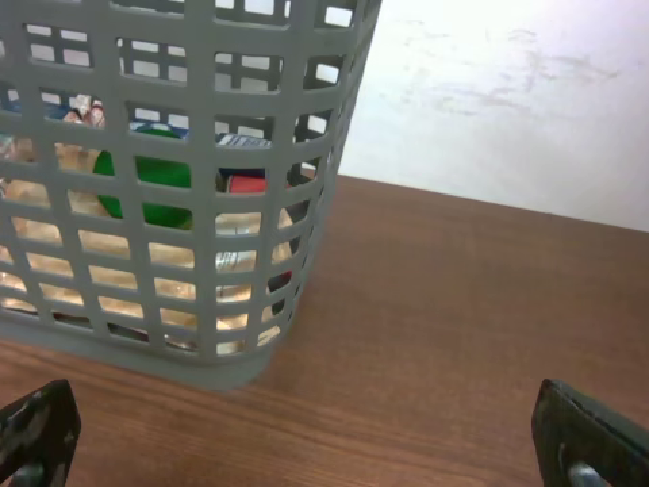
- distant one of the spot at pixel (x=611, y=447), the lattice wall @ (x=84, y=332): The lattice wall @ (x=84, y=332)
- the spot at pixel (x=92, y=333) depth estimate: 27.5 centimeters
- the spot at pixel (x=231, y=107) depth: 16.4 centimeters
